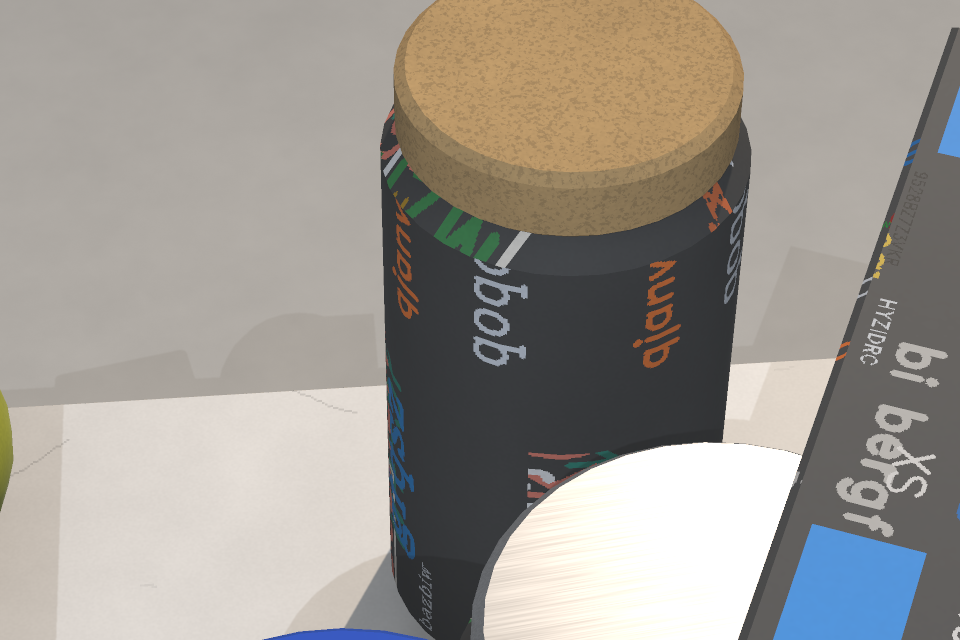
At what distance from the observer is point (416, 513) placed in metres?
0.534

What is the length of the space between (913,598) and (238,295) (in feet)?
5.302

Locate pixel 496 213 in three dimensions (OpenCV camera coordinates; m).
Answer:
(0.003, -0.018, 0.465)

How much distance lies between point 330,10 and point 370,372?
1.259 feet

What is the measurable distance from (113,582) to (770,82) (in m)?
1.456

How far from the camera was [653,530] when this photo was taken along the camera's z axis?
0.431 metres

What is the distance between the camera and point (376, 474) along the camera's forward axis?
0.596 meters

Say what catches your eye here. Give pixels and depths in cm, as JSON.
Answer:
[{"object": "jar", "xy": [549, 262], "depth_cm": 46.8}]

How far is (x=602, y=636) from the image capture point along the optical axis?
1.363 feet

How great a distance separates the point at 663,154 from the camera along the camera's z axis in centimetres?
46.0

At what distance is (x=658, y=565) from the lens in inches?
16.76

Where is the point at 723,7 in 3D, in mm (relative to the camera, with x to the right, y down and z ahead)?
(185, -238, 2044)

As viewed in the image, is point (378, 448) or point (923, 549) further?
point (378, 448)

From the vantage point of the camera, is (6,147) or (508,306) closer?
(508,306)

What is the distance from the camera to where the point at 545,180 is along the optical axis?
1.500 feet

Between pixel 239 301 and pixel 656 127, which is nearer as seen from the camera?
pixel 656 127

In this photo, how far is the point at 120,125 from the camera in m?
1.942

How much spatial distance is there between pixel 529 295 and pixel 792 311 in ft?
4.441
